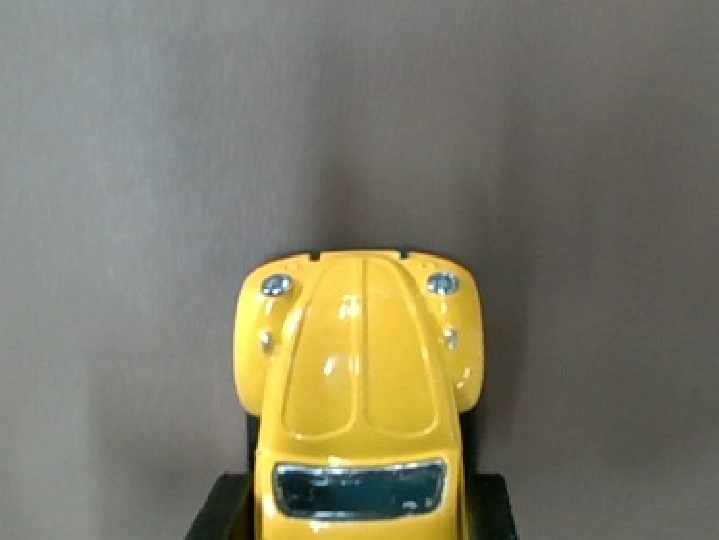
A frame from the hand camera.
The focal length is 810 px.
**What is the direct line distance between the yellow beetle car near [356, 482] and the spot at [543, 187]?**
7.0 cm.

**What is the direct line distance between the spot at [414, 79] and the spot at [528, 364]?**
6.4 cm.

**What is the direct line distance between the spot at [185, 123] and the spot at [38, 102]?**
2.9 cm.

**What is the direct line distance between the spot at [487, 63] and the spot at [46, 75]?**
8.8 cm.

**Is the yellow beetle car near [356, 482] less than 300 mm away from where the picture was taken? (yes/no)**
Yes.

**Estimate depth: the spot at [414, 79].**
16.1 cm.

